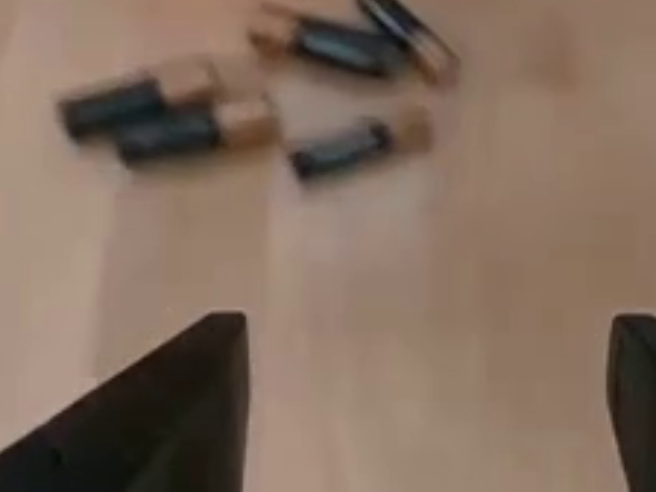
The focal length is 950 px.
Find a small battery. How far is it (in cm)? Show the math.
Location: (396, 133)
Edge pixels: (290, 163), (428, 124)
Span in pixels = sqrt((428 - 290)**2 + (163 - 124)**2) = 143 px
Physical span ~ 4.4 cm
Distance = focal length * physical span / span in pixels = 950 * 4.4 / 143 = 29.2 cm
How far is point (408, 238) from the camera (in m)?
0.273
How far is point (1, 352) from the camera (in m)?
0.270
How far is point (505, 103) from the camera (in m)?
0.293
